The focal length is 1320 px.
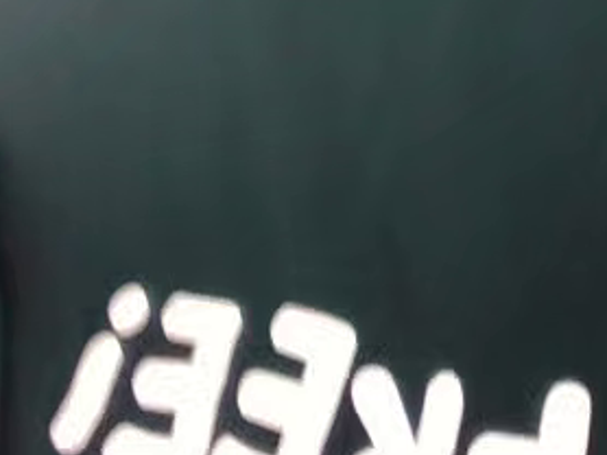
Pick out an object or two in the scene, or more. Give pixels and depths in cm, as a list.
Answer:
- lettering [304, 414]: 36.8 cm

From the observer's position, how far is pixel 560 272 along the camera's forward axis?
1.122 feet

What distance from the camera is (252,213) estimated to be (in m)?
0.41

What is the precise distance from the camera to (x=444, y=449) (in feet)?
1.12

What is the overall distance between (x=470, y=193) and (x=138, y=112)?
0.443 feet

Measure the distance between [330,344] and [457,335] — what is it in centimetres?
3.9

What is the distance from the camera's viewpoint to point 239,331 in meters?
0.39

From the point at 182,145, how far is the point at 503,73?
11.4cm

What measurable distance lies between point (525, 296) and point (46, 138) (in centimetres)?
19.8

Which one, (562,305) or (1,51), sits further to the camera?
(1,51)

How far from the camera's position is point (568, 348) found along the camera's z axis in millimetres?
332

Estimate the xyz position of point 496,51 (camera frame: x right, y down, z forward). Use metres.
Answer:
(0.056, -0.051, 0.381)

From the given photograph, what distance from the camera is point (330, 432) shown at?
0.36 meters

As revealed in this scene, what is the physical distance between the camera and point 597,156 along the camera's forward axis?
34.9 cm

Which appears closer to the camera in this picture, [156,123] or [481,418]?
[481,418]

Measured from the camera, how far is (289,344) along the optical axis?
38.0 cm

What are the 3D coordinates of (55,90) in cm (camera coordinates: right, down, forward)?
(-8.7, -4.8, 47.7)
